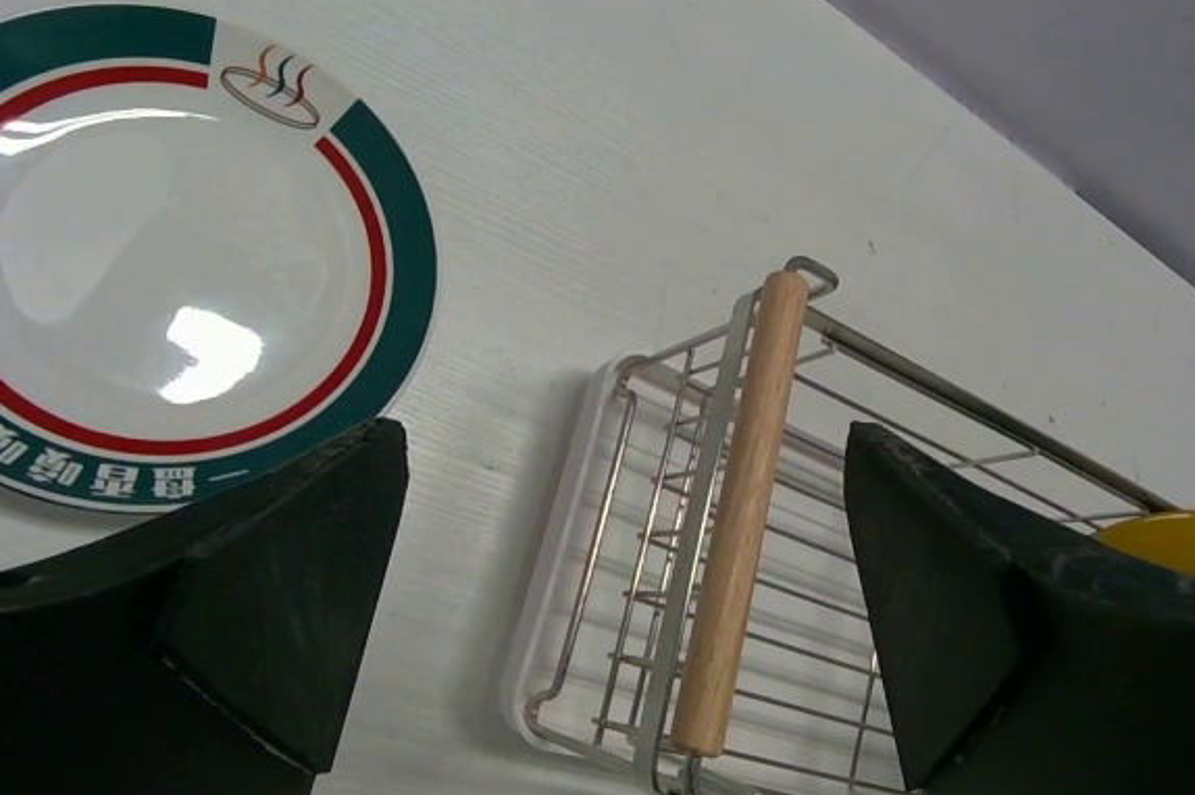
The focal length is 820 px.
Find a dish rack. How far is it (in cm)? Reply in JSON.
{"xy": [692, 652], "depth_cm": 21.9}
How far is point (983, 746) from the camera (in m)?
0.085
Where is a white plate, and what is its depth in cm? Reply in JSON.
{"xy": [215, 219], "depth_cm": 33.3}
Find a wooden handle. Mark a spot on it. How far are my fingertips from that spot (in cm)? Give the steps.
Where the fingertips would meet: at (621, 439), depth ≈ 14.9 cm
Wooden handle: at (760, 421), depth ≈ 24.2 cm
Ahead = object depth − fingertip depth = 24.2 − 14.9 = 9.3 cm
Right of the fingertips ≈ 3.8 cm
Down from the fingertips ≈ 0.5 cm
Distance = √(ahead² + right² + down²) = √(9.3² + 3.8² + 0.5²) = 10.1 cm
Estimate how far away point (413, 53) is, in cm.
41.0
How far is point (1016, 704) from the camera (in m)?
0.077
